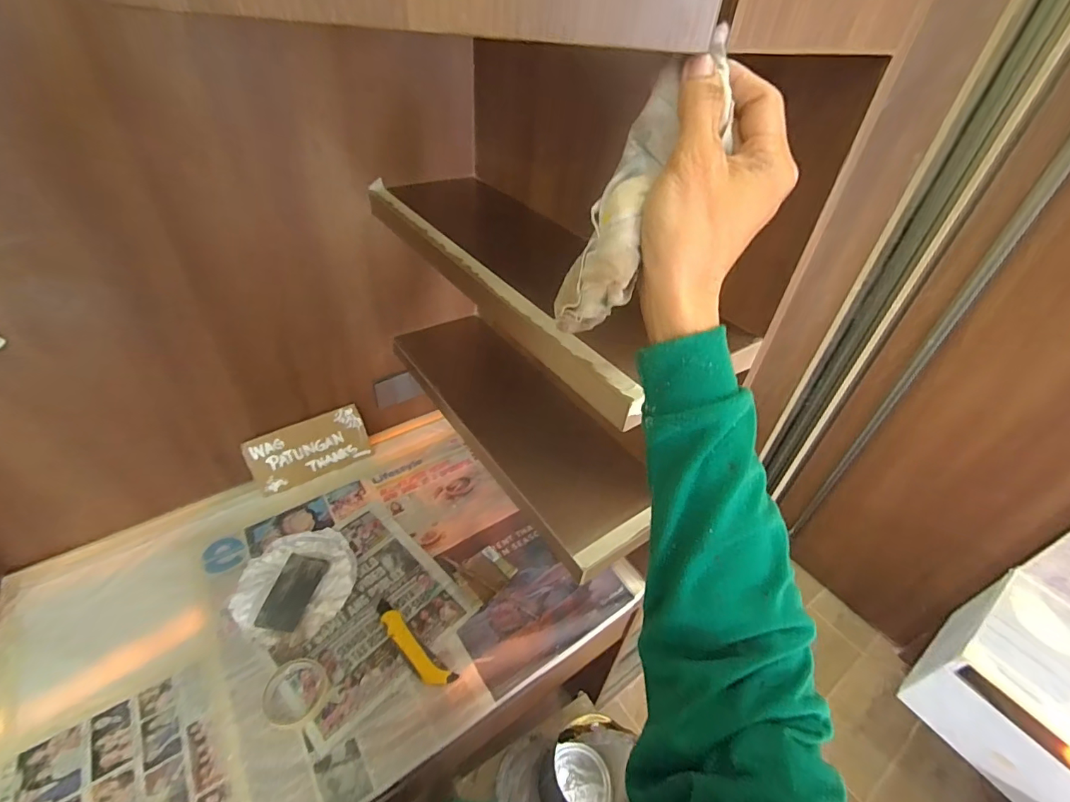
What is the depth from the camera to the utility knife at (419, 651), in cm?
73.9
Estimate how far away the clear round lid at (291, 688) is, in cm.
68.5
